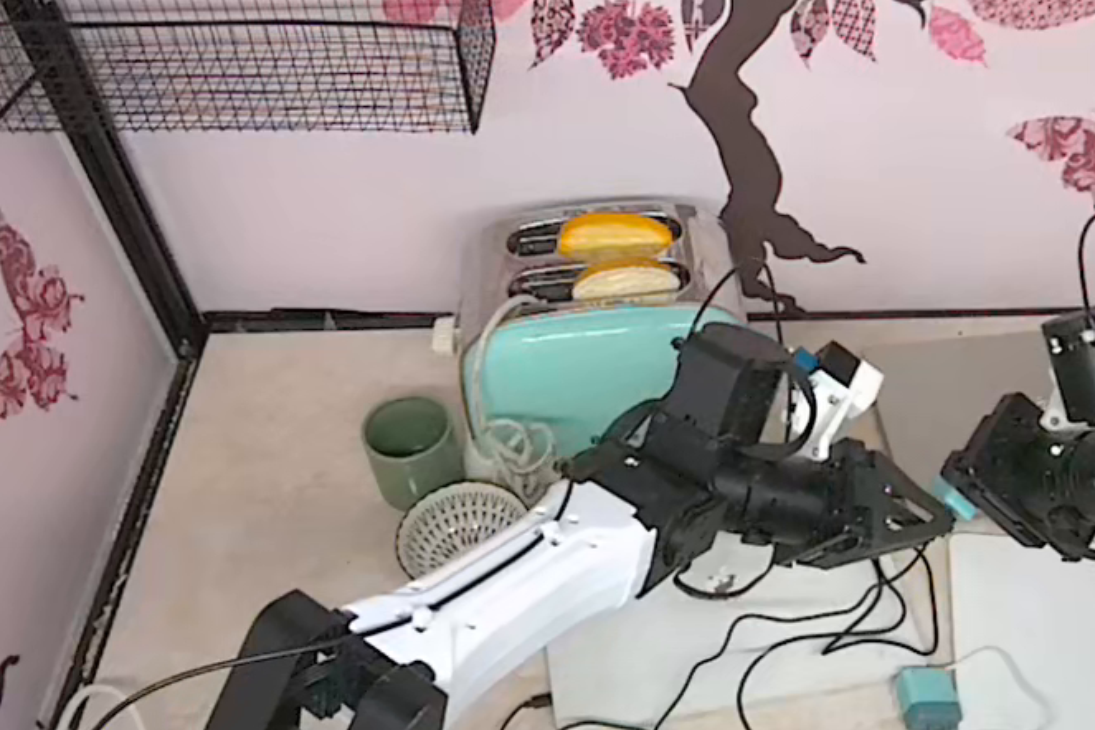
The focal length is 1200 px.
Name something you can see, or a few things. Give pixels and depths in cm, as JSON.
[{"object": "green ceramic cup", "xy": [412, 448], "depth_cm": 105.6}, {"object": "front orange bread slice", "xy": [606, 281], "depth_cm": 100.0}]
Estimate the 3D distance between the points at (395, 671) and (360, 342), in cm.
79.4
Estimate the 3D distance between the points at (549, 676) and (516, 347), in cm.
26.7
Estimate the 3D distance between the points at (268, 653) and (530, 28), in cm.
68.8
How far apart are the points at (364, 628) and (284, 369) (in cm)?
76.5
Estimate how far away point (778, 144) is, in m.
1.13
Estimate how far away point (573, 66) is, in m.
1.06
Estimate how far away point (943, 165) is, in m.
1.15
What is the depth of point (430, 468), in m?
1.04
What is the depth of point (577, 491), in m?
0.65
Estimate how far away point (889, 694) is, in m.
0.96
